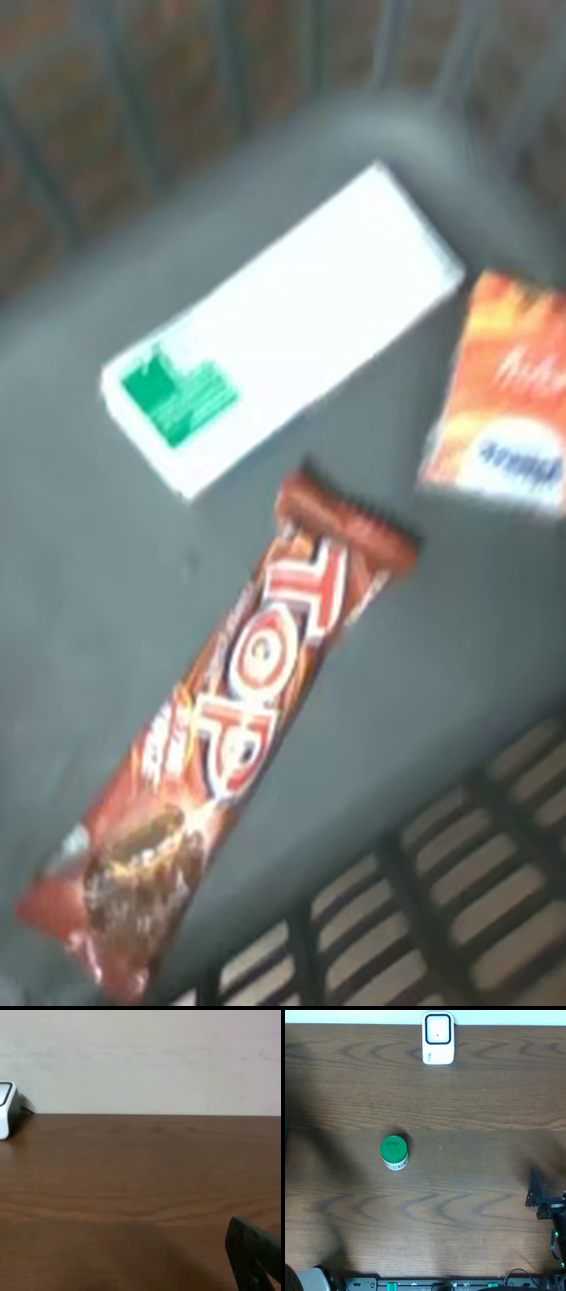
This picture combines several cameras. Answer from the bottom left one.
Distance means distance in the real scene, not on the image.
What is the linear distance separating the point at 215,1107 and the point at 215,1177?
0.861ft

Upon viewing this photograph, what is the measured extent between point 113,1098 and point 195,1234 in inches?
14.60

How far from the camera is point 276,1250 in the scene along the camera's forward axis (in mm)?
77

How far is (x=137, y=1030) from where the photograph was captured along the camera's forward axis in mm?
518

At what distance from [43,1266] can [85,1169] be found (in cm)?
17.6

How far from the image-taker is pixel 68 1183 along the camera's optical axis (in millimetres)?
368

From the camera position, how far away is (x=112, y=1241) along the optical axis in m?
0.287

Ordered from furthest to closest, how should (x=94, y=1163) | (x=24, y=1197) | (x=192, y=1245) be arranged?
1. (x=94, y=1163)
2. (x=24, y=1197)
3. (x=192, y=1245)

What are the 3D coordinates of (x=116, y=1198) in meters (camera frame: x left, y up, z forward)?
(0.034, -0.066, 0.349)

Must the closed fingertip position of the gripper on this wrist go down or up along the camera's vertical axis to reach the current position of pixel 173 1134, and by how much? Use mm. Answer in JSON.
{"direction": "up", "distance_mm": 66}

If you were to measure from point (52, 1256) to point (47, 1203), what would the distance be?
8.7cm

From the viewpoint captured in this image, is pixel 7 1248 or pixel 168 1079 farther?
pixel 168 1079

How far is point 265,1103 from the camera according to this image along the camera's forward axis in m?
0.632

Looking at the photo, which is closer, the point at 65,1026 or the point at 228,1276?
the point at 228,1276

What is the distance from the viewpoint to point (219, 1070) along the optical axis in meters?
0.583

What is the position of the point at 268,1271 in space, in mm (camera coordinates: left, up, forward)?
(-36, -35, 79)

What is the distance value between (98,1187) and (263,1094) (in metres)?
0.454

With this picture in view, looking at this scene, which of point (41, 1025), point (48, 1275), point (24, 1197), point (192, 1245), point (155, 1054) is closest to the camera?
point (48, 1275)

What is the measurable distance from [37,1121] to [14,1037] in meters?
0.182

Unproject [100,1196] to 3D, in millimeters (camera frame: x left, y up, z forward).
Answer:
(56, -64, 351)

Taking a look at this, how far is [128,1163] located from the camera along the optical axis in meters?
0.425

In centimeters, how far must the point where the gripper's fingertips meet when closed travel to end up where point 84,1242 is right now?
20.7

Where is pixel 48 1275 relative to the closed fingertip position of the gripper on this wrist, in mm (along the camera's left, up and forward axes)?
(75, -92, 149)

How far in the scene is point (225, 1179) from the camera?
407 mm

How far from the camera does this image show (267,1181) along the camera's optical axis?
40.9cm

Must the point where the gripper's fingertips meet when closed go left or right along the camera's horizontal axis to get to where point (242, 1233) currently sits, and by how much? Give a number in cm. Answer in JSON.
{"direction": "right", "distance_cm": 5.0}

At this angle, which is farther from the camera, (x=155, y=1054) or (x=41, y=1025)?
(x=155, y=1054)
